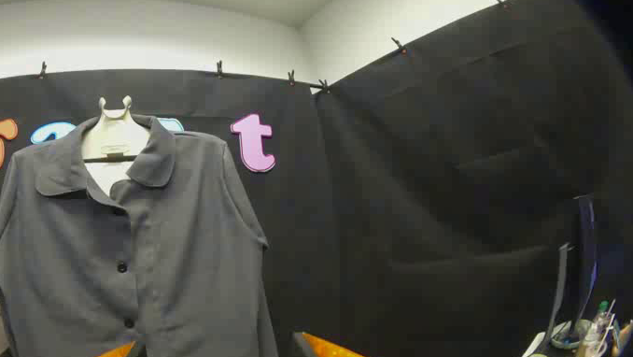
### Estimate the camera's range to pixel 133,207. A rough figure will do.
40 cm from the camera.

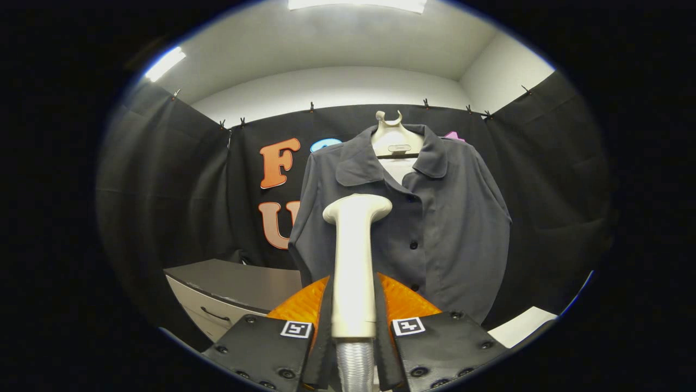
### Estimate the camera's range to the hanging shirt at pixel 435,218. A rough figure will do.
31 cm from the camera.

